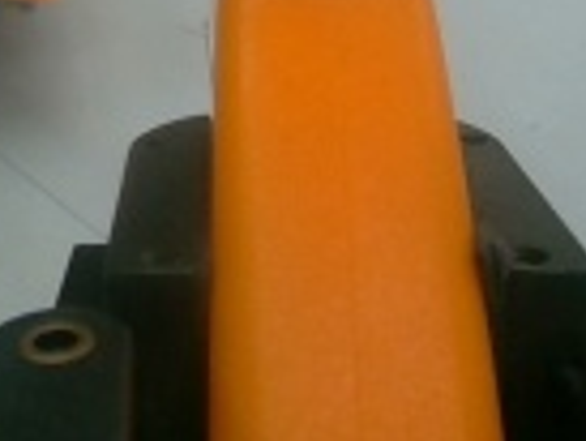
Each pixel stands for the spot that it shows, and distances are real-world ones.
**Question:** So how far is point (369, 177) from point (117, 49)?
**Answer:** About 231 millimetres

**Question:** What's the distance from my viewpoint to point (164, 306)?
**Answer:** About 78 millimetres

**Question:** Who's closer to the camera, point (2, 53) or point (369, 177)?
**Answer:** Point (369, 177)

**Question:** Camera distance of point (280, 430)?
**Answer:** About 72 millimetres

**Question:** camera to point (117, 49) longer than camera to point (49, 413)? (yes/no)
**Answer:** Yes

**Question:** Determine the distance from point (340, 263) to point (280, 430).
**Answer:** About 15 millimetres

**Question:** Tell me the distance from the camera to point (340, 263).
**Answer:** About 79 millimetres

